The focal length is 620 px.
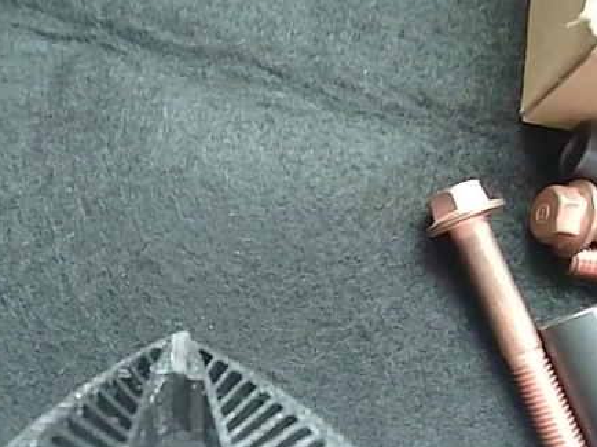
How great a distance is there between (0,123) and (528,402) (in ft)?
0.506

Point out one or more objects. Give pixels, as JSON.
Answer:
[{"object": "loose bolts", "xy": [505, 326]}]

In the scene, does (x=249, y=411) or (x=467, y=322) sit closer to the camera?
(x=249, y=411)

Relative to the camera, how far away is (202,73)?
16.9cm

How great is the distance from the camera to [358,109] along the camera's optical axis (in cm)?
17.8

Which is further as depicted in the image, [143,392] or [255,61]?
[255,61]

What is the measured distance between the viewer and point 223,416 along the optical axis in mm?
100

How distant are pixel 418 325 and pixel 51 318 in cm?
9.4

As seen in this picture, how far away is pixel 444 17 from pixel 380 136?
1.63 inches

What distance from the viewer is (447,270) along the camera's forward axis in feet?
0.572

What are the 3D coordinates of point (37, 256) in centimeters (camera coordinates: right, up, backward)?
(-6.5, -0.8, -15.2)

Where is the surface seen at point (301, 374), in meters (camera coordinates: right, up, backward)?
(0.001, -0.039, -0.158)

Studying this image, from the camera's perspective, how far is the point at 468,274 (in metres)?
0.172

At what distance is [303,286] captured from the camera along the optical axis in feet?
0.540

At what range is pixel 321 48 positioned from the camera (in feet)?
0.592

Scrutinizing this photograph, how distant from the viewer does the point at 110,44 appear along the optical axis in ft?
0.543
